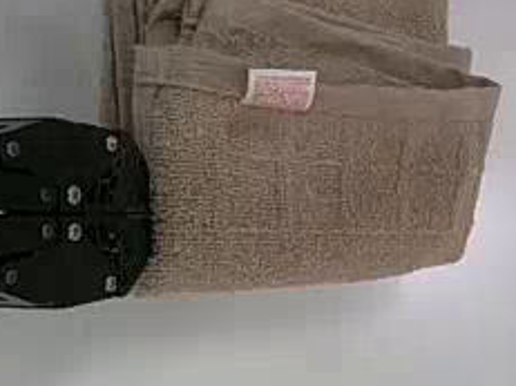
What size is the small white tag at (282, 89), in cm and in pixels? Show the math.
Actual span ≈ 2.6 cm
Endpoints: (250, 87), (314, 92)
Span in pixels = √((314 − 250)² + (92 − 87)²) = 64 px
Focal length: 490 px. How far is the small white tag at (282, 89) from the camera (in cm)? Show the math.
Depth = focal length × actual span ÷ span in pixels = 490 × 2.6 ÷ 64 = 19.9 cm
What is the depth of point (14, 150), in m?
0.129
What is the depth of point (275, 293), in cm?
25.3
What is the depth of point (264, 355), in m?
0.252
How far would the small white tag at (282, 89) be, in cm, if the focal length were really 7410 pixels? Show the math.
Depth = focal length × actual span ÷ span in pixels = 7410 × 2.6 ÷ 64 = 301.0 cm
